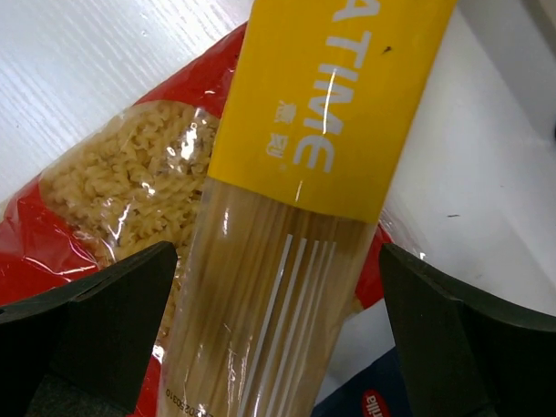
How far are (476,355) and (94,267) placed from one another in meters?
0.163

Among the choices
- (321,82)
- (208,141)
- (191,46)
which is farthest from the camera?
(191,46)

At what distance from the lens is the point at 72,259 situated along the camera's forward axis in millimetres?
174

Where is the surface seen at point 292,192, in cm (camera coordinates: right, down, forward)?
(0.5, -0.6, 13.5)

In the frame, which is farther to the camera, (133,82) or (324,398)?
(324,398)

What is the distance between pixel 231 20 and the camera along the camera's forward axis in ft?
0.620

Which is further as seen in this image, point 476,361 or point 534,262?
point 534,262

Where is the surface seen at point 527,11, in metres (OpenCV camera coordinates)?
(0.138, -0.109, 0.190)

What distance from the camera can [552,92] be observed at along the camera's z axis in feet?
0.663

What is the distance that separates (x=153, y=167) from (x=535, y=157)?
221 millimetres

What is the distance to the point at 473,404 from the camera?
7.3 cm

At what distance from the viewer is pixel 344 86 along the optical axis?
12.6cm

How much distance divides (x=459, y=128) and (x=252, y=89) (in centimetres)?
13.7

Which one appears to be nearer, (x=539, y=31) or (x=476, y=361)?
(x=476, y=361)

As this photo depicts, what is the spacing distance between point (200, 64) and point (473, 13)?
152 mm

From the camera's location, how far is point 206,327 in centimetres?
15.3

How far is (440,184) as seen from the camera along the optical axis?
21.4 cm

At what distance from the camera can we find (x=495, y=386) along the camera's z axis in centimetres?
6.5

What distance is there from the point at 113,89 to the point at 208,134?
0.071 m

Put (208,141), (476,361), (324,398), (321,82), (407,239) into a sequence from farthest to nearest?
(324,398)
(407,239)
(208,141)
(321,82)
(476,361)

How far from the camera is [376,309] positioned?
0.233 metres

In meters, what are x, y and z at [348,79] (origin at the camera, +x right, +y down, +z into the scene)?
(0.025, -0.046, 0.126)

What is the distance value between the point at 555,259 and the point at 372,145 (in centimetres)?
18.4
